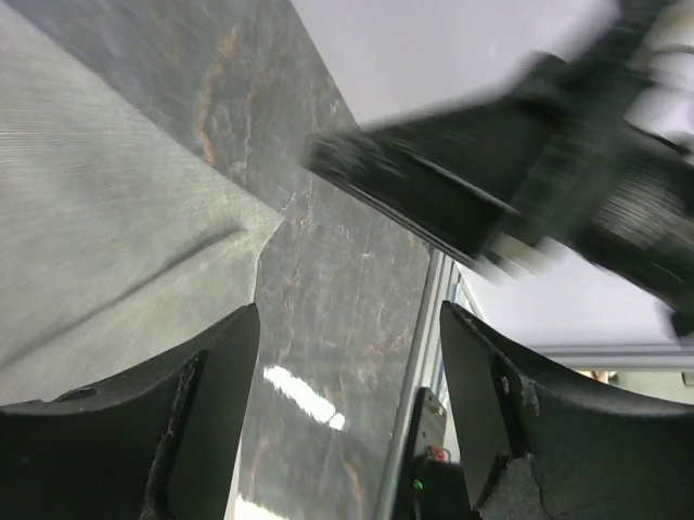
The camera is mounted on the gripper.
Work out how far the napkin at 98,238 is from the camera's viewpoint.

Its depth is about 19.4 centimetres.

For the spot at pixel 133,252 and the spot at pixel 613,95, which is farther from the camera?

That would be the spot at pixel 133,252.

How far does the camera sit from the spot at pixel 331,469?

31.9 centimetres, roughly.

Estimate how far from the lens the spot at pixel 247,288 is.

Close to 25.3 centimetres.

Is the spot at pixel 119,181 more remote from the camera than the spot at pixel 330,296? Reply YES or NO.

NO

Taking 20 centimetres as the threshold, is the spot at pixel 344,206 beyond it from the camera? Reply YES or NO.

YES

